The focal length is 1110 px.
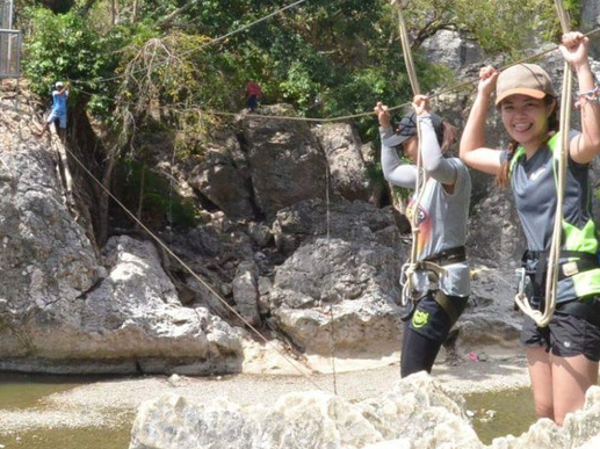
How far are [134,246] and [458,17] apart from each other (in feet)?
17.8

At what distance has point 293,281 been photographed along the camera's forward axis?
12426mm

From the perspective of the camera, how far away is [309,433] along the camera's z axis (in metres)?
2.96

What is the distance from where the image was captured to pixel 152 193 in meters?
13.9

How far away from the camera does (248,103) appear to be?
46.2 ft

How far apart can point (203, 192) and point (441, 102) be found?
3.23m

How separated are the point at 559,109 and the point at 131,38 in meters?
9.26

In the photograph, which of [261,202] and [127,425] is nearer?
[127,425]

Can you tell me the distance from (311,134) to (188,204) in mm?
1766

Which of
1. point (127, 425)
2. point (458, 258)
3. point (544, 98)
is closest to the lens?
point (544, 98)

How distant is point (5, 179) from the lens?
11332 millimetres

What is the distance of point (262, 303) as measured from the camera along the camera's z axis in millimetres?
12640

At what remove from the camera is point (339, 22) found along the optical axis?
13.2 m

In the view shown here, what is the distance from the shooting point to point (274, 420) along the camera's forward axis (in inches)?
120

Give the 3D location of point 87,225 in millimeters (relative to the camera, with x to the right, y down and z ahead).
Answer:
(-2223, 3, 12042)

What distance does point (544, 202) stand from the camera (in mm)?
3594

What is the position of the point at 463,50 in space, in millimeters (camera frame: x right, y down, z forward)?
(2508, -2673, 16874)

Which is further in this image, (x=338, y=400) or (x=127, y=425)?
(x=127, y=425)

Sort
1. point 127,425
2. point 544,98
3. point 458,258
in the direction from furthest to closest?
point 127,425 → point 458,258 → point 544,98

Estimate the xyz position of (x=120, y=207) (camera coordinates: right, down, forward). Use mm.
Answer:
(-2114, -215, 13473)

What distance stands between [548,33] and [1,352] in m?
8.83

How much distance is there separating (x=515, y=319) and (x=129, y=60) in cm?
520

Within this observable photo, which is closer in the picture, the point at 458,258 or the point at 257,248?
the point at 458,258
